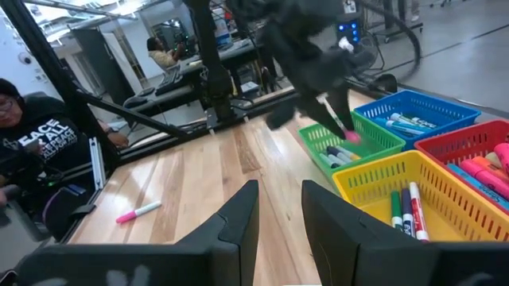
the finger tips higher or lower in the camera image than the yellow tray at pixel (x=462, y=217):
higher
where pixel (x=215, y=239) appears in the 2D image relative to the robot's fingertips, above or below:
below
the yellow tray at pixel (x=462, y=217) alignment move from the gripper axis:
right: 8.0 inches, down: 4.2 inches
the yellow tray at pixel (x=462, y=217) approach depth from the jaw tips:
4.9 inches
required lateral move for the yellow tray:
right
